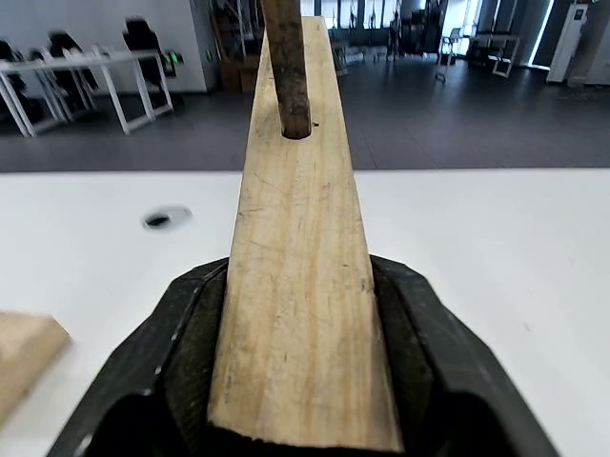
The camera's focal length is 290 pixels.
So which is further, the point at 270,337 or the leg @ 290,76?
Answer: the leg @ 290,76
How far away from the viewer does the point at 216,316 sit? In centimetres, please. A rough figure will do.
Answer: 7 centimetres
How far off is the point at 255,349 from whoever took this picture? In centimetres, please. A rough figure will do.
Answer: 7 centimetres
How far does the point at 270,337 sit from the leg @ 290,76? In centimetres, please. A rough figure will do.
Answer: 8 centimetres
